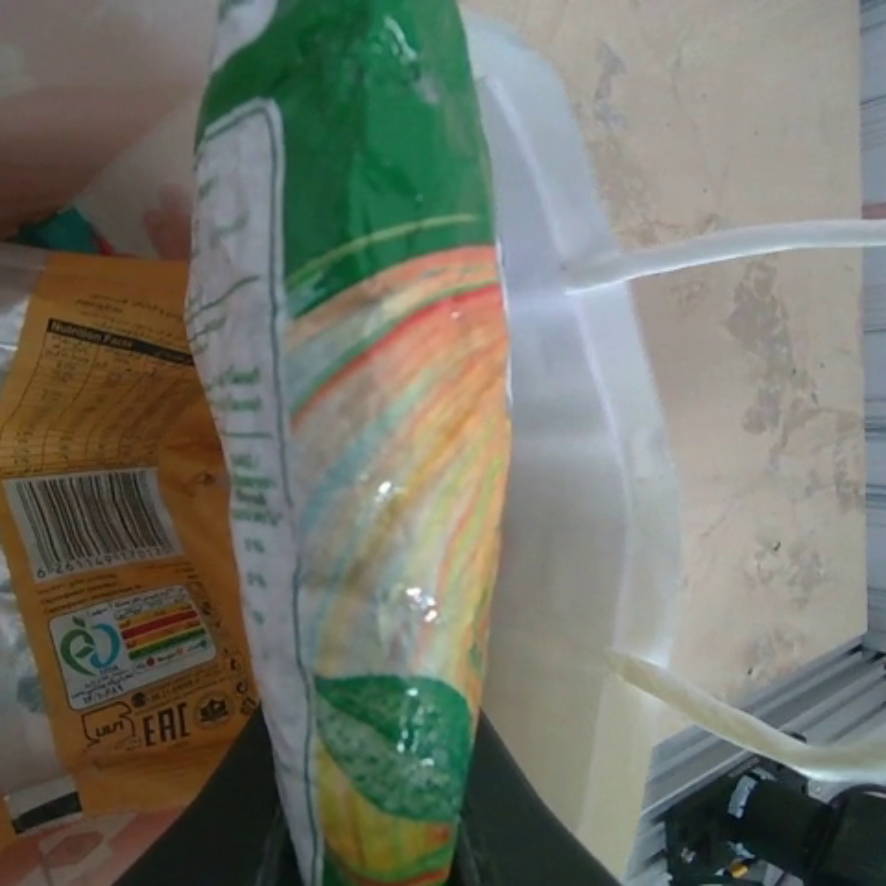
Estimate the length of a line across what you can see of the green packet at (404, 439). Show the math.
Actual span ≈ 2.6 cm
Edge pixels: (225, 446), (510, 436)
Apparent span = √((510 − 225)² + (446 − 436)²) = 285 px
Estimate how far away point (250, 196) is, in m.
0.061
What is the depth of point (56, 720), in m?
0.171
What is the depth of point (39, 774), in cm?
17.4
